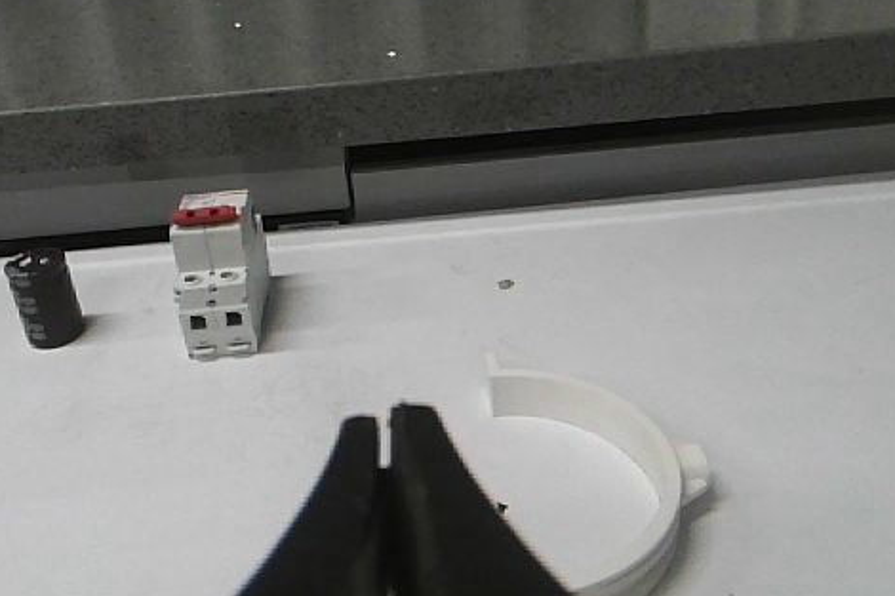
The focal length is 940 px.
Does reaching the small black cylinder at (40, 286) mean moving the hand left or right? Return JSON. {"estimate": "left"}
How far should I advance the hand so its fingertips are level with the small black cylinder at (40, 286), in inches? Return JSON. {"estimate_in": 13.3}
